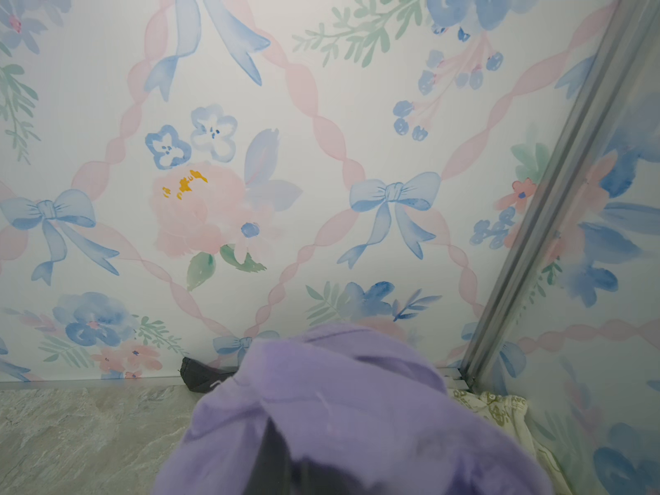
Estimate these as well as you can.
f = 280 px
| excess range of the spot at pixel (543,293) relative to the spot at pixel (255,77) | 17 cm |
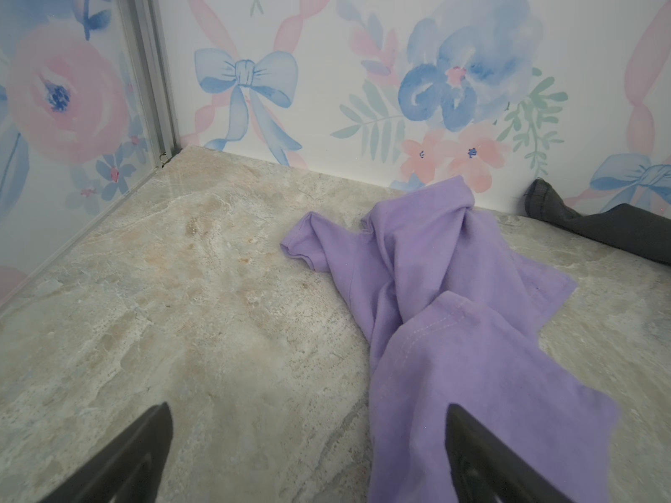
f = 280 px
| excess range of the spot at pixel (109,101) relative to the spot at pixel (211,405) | 15 cm |
